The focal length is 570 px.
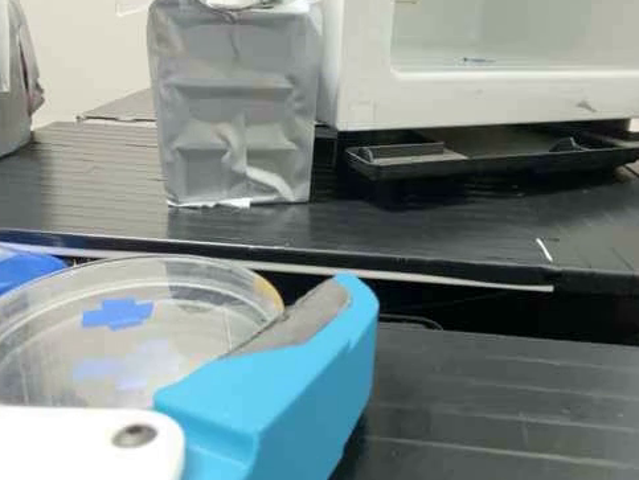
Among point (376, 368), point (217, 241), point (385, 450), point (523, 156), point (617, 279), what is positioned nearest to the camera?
point (385, 450)

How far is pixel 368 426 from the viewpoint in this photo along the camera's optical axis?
173mm

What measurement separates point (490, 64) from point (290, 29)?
0.633ft

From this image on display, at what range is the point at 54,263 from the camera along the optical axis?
0.910 feet

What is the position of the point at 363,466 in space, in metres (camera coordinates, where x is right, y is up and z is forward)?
(0.012, -0.061, 0.159)

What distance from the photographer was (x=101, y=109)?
2.129 feet

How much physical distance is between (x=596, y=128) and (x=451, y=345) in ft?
1.124

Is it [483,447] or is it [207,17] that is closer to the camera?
[483,447]

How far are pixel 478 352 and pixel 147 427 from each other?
15.9 centimetres

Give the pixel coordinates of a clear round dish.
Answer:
[119, 337]

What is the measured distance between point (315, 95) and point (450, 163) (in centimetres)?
9.5

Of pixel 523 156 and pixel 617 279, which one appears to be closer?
pixel 617 279

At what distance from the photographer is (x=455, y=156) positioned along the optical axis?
1.234 feet

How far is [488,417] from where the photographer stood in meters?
0.178

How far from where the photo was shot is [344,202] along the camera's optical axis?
1.201 ft

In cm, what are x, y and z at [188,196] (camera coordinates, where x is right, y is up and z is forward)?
(-8.0, 2.7, 35.2)

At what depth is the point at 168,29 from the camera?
1.036ft

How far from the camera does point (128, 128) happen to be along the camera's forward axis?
55.1 cm
